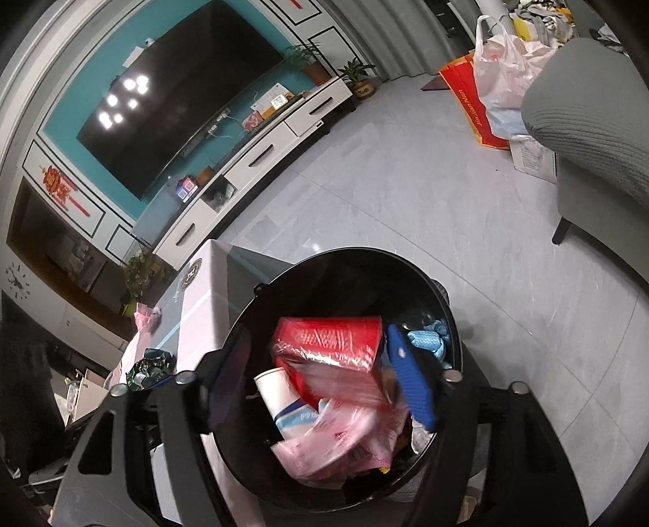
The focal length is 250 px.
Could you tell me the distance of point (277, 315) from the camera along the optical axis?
0.259m

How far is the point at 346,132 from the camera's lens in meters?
1.600

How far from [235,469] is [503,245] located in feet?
2.289

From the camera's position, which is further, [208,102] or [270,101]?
[270,101]

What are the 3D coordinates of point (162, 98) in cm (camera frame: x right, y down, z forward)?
(-124.7, -129.7, 133.6)

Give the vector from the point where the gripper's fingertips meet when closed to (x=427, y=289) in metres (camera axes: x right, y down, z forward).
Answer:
(0.072, -0.018, 0.032)

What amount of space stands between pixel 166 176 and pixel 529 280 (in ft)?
7.586

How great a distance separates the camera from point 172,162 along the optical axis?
166.6 cm

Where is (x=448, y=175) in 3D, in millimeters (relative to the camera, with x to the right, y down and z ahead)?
(461, -319, 786)

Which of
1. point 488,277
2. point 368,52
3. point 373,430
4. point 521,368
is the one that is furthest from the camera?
point 368,52

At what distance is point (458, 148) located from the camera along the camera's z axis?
2.714 feet

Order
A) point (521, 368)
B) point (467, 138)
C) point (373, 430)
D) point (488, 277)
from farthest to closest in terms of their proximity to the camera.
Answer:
point (467, 138)
point (488, 277)
point (521, 368)
point (373, 430)

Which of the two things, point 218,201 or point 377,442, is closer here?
point 377,442

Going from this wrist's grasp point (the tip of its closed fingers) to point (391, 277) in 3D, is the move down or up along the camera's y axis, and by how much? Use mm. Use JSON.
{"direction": "up", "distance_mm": 24}

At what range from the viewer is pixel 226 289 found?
0.407m

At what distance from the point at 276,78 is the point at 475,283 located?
209.6 centimetres

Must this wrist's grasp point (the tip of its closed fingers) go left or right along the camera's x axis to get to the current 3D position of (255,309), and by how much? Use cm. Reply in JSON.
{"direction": "left", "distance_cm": 7.0}

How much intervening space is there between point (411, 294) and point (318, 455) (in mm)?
151

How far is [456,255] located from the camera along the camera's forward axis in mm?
608

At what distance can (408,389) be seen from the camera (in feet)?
0.274

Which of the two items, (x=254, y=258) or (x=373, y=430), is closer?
(x=373, y=430)

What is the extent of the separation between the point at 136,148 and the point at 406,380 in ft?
7.389

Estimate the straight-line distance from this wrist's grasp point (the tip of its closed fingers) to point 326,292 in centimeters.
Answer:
12.5

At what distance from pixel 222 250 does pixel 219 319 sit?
0.778 feet

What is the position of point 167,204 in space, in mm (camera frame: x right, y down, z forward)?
(-1202, -458, 1640)

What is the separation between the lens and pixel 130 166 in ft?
4.841

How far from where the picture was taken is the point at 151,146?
149.1 cm
